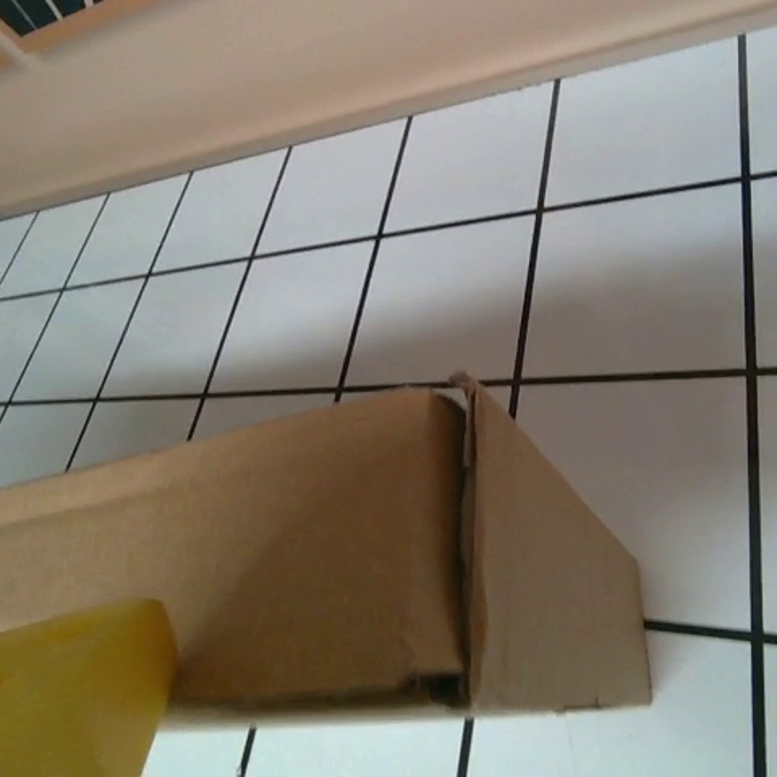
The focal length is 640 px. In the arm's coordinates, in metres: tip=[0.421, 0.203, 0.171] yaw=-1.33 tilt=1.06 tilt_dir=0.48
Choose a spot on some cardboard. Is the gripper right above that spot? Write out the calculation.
Cardboard: pixel (381, 551)
Going straight down, the gripper lands at: (487, 634)
Error right in the image: about -0.011 m
Error up in the image: about 0.011 m
Image right, in the arm's axes = (cos(yaw), sin(yaw)) = (cos(-1.33), sin(-1.33)) = (0.238, -0.971)
Image up, in the arm's axes = (-sin(yaw), cos(yaw)) = (0.971, 0.238)
Move = error right * image right + error up * image up = -0.011 * (0.238, -0.971) + 0.011 * (0.971, 0.238) = (0.008, 0.013) m
Target = tip + move = (0.421, 0.203) + (0.008, 0.013) = (0.429, 0.216) m
Length of the move = sqrt(0.008^2 + 0.013^2) = 0.015 m
Lined up (within 0.02 m)? 0.015 < 0.02, so yes
